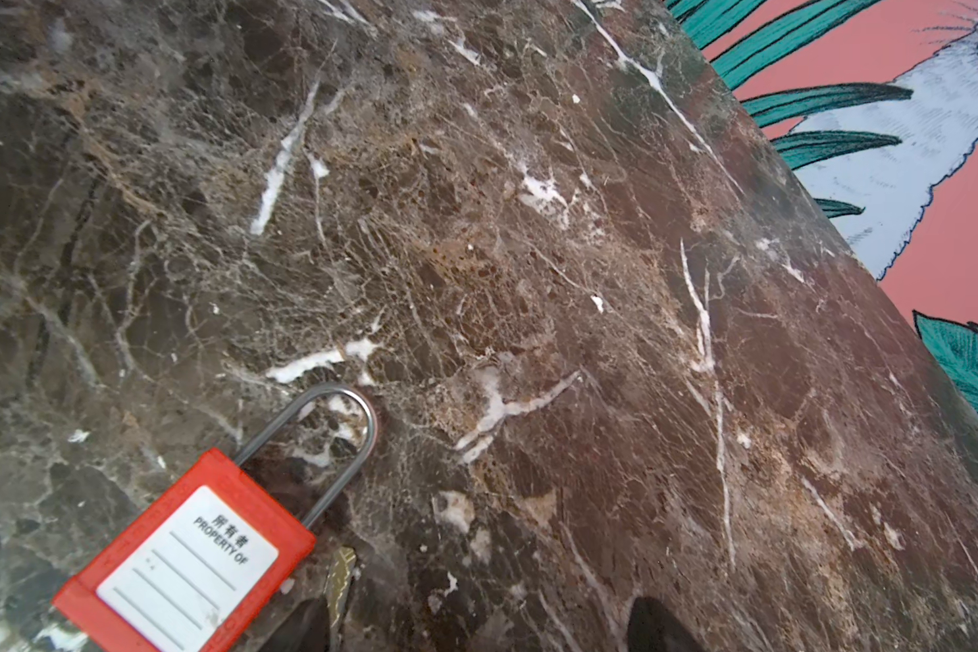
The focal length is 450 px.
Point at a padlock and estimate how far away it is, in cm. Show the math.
Location: (167, 597)
Endpoints: (182, 477), (291, 572)
Apparent size = sqrt((291 - 182)**2 + (572 - 477)**2) = 145 px
Actual size ~ 3.7 cm
Distance from the camera = focal length * actual size / apparent size = 450 * 3.7 / 145 = 11.5 cm
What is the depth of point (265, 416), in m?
0.15
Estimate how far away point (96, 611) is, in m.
0.10
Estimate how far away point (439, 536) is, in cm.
15.7
